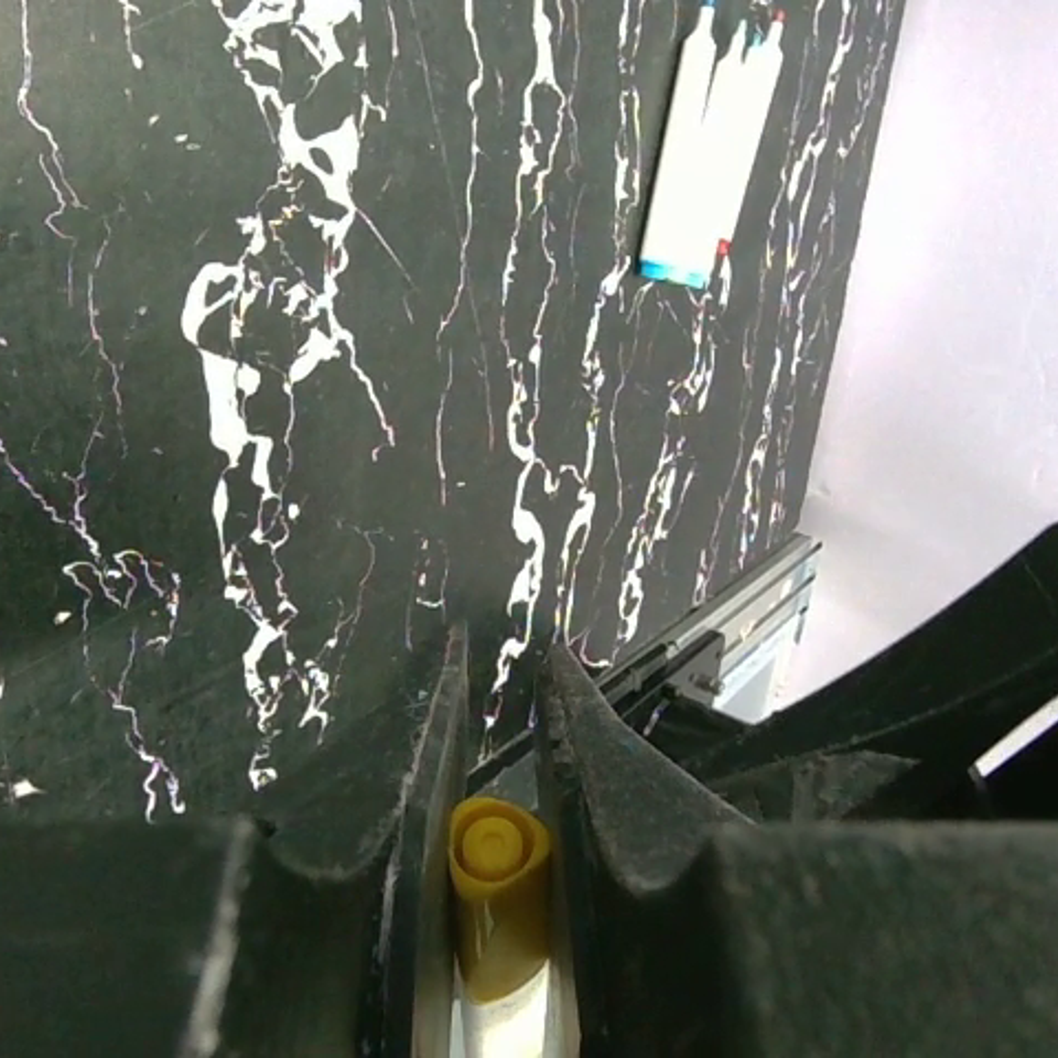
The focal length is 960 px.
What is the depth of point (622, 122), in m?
0.357
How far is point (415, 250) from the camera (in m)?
0.284
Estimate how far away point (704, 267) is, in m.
0.427
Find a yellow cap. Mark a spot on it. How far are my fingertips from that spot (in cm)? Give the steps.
Where the fingertips would meet: pixel (501, 658), depth ≈ 14.9 cm
Yellow cap: pixel (494, 832), depth ≈ 10.2 cm
Ahead = object depth − fingertip depth = 10.2 − 14.9 = -4.7 cm
Right of the fingertips ≈ 0.0 cm
Down from the fingertips ≈ 1.3 cm
Distance = √(ahead² + right² + down²) = √((-4.7)² + 0.0² + 1.3²) = 4.9 cm
